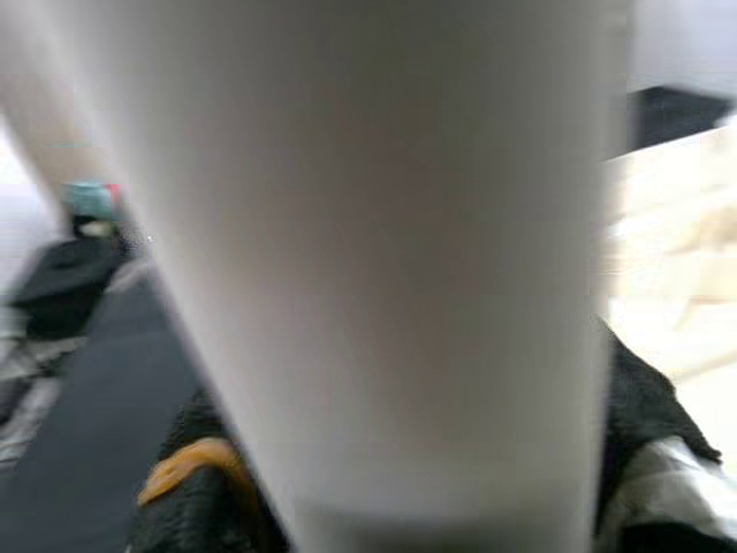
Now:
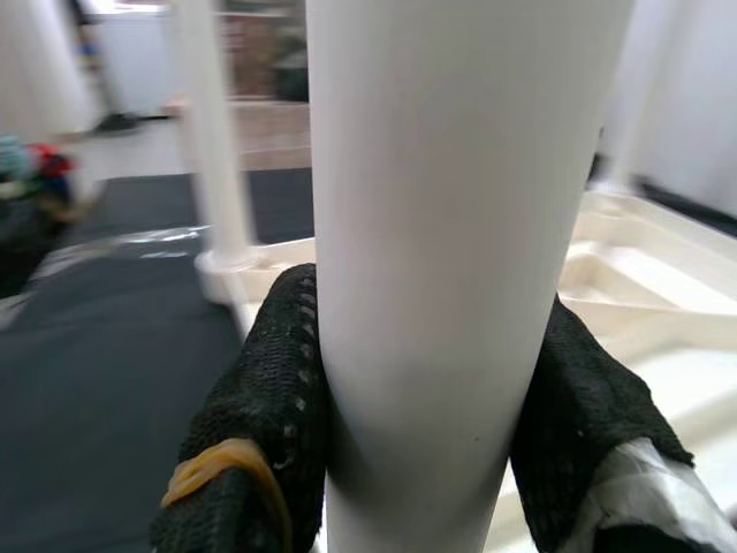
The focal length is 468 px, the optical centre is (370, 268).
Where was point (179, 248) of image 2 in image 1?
hidden
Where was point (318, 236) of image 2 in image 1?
moved
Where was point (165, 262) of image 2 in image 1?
hidden
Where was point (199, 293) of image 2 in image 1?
hidden
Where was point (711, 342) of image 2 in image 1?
out of view
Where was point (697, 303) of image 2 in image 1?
out of view
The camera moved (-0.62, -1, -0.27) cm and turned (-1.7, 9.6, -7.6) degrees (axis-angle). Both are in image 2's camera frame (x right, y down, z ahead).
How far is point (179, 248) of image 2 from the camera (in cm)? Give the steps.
Match in image 1: hidden, so can't triangulate
Estimated depth ≈ 42.3 cm
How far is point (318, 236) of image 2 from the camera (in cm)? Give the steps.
Match in image 1: it moved, so can't triangulate
Estimated depth ≈ 6.1 cm
